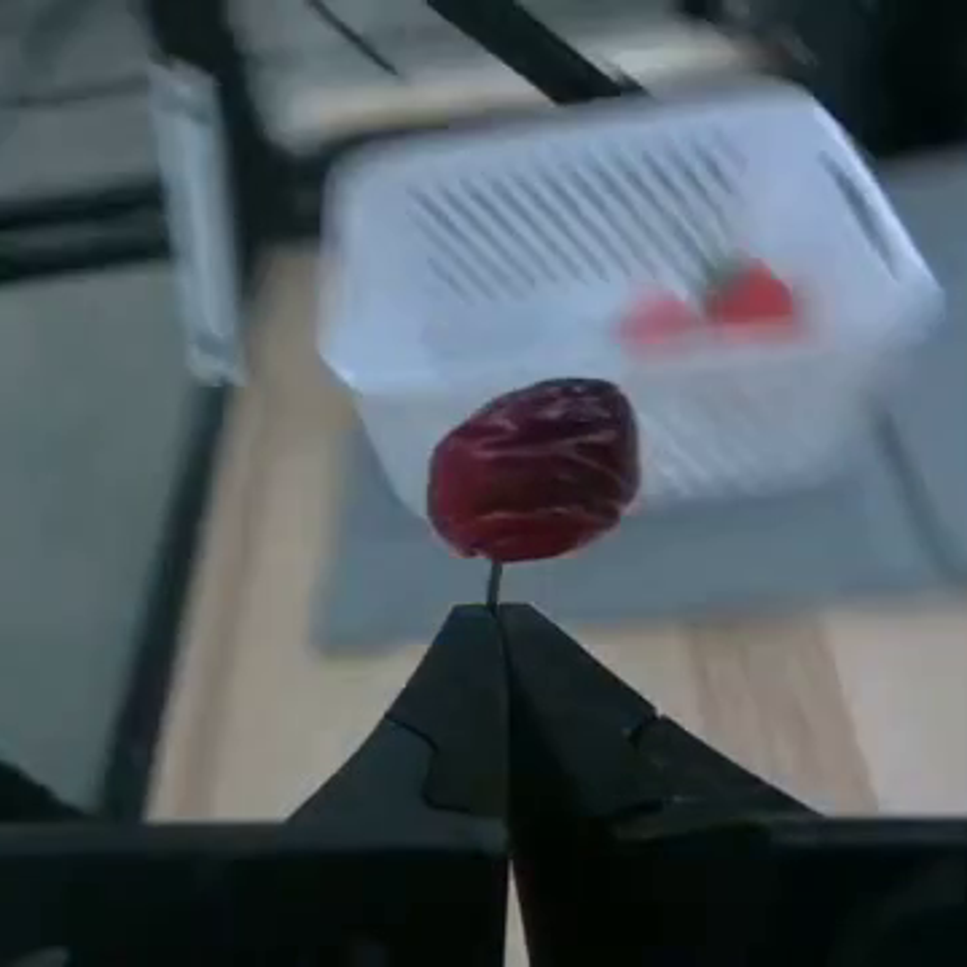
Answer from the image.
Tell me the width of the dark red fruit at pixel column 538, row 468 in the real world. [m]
0.027

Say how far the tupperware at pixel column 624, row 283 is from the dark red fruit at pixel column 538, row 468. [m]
0.322

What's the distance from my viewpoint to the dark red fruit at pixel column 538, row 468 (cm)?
10.9

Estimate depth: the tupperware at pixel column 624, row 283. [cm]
40.5

